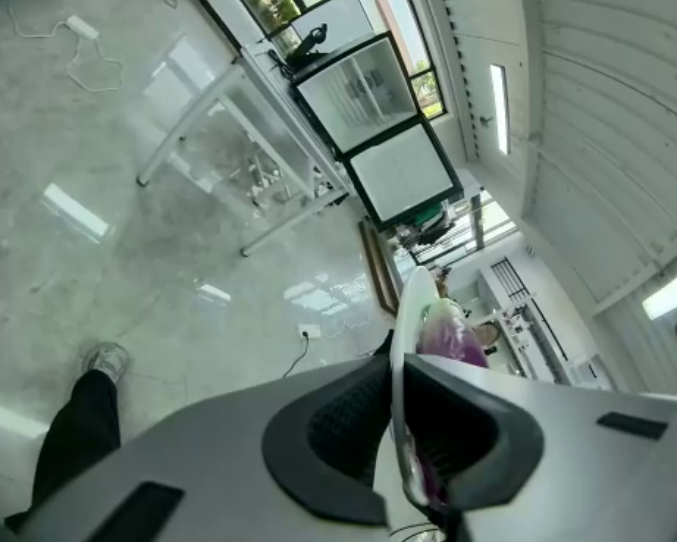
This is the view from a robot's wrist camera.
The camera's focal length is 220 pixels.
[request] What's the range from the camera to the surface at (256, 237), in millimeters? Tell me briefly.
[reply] From the lens, the surface at (256, 237) is about 1560 millimeters away.
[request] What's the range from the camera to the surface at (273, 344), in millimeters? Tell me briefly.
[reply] From the lens, the surface at (273, 344) is about 1296 millimeters away.
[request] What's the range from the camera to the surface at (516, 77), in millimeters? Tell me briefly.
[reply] From the lens, the surface at (516, 77) is about 1481 millimeters away.
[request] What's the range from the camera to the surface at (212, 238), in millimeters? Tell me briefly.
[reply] From the lens, the surface at (212, 238) is about 1217 millimeters away.
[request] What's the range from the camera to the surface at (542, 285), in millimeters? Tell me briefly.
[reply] From the lens, the surface at (542, 285) is about 2749 millimeters away.
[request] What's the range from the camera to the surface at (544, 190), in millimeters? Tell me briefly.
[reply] From the lens, the surface at (544, 190) is about 2203 millimeters away.
